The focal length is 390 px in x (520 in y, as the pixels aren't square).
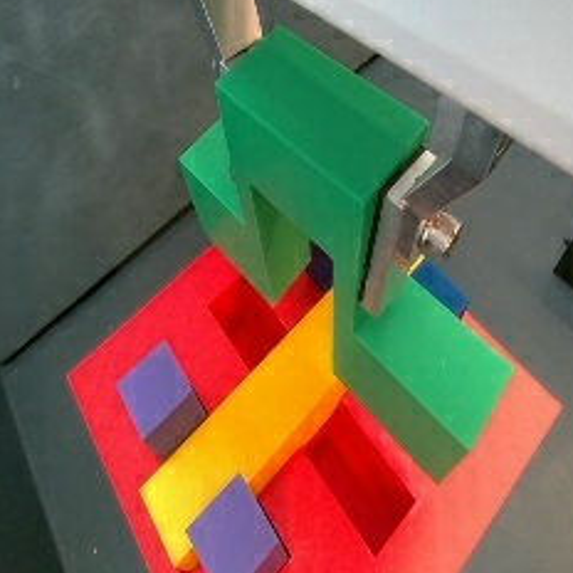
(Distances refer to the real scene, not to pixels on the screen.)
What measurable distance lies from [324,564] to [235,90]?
0.601 feet

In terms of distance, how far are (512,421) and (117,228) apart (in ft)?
1.122

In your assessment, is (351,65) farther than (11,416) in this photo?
Yes

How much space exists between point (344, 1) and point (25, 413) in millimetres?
353

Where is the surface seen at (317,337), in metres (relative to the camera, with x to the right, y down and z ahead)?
(0.019, 0.023, 0.234)

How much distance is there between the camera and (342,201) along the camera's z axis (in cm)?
11.3

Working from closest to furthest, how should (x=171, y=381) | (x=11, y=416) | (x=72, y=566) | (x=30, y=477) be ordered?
(x=171, y=381) → (x=72, y=566) → (x=30, y=477) → (x=11, y=416)

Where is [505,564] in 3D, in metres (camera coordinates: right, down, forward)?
(0.142, 0.135, 0.245)

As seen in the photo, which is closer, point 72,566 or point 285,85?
point 285,85

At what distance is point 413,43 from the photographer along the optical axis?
69mm

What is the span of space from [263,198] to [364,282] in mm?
54

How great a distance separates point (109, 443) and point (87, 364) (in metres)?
0.051

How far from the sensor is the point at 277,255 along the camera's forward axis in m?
0.194

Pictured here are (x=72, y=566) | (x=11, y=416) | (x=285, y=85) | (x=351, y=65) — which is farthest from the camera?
(x=351, y=65)

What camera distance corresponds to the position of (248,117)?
0.128 meters

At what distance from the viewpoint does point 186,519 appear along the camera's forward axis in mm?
194

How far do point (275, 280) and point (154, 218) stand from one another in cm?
22.2

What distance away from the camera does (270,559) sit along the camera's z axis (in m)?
0.169

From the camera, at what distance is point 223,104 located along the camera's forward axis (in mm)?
137

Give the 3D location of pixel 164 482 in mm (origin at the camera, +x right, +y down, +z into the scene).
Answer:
(-65, 78, 202)

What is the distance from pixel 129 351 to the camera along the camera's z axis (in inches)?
10.66

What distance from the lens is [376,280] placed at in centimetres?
12.9

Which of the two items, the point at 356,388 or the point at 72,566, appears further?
the point at 72,566
